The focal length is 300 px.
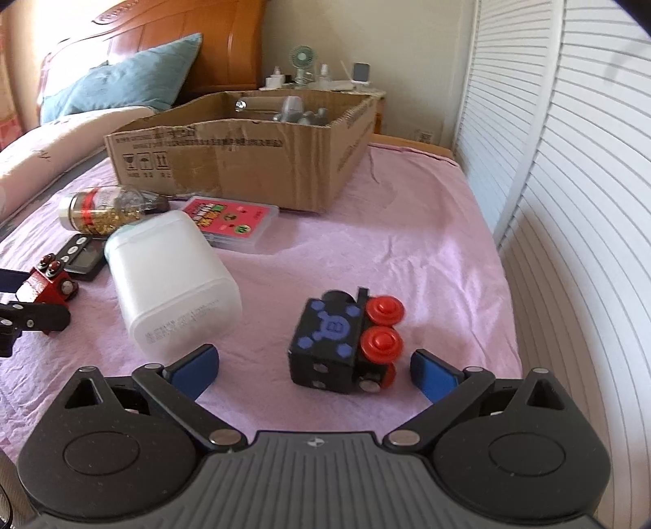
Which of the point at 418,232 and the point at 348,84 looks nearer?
the point at 418,232

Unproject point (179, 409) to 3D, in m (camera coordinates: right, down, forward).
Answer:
(-0.034, 0.032, 0.065)

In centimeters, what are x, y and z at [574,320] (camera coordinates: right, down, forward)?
(34.1, 5.5, 29.1)

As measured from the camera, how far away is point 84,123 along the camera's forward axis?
609 mm

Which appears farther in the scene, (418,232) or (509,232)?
(509,232)

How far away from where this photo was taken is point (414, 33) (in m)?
0.89

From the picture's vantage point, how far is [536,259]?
41.5cm

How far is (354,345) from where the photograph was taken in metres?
0.13

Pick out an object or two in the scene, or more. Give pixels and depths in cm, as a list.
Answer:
- pink bedspread (366,228): 24.2 cm
- black toy train block (346,342): 13.0 cm
- cardboard box (244,159): 22.6 cm
- white plastic jar (171,277): 14.0 cm

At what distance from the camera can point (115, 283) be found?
0.474 feet

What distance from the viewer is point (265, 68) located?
3.543ft

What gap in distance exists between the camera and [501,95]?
61.9 centimetres

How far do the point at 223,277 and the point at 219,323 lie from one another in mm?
25

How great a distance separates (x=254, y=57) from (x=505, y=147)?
0.95 metres

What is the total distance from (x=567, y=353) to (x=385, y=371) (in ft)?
1.14

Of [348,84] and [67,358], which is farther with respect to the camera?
[348,84]

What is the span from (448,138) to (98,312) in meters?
1.39

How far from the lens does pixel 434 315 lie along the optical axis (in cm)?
17.5
